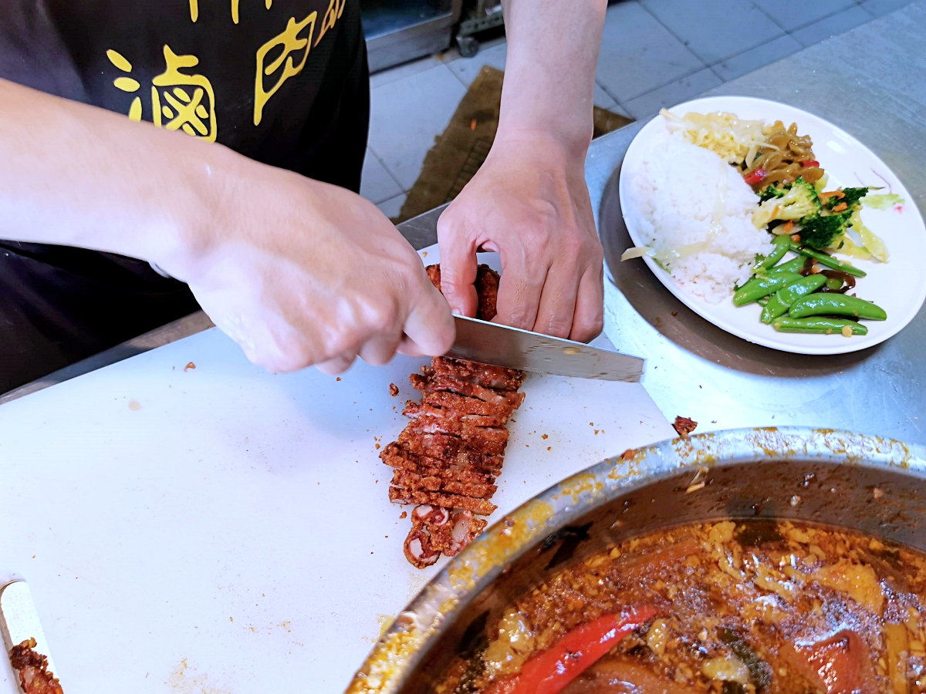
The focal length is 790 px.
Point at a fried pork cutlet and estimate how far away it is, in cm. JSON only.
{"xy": [452, 443], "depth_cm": 54.1}
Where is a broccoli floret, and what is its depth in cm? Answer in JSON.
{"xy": [789, 204], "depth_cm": 63.0}
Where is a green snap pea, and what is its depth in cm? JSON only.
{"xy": [836, 307], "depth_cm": 60.5}
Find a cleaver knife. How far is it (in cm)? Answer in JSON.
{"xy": [539, 352], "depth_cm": 51.5}
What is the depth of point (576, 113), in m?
0.567
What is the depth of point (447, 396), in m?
0.540
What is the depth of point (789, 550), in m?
0.488
